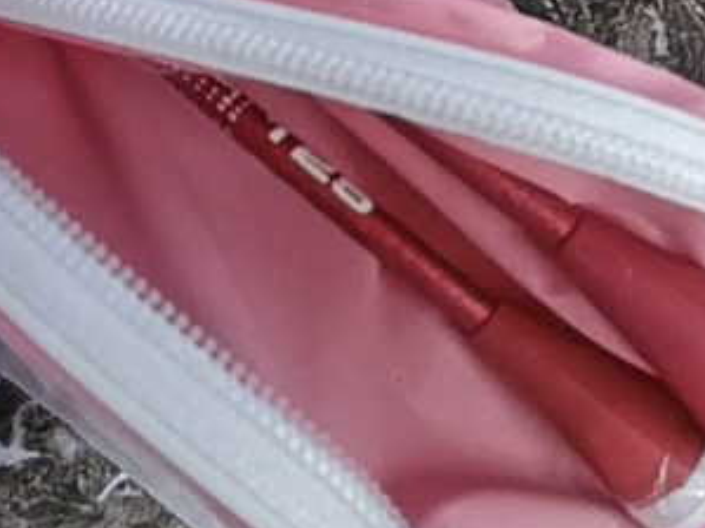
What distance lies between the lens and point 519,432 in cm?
14.1

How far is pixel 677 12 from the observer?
0.22m

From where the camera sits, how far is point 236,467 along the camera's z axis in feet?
0.23

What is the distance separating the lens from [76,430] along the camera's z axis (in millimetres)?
216

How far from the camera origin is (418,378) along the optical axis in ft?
0.46

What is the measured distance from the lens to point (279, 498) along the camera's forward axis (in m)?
0.07
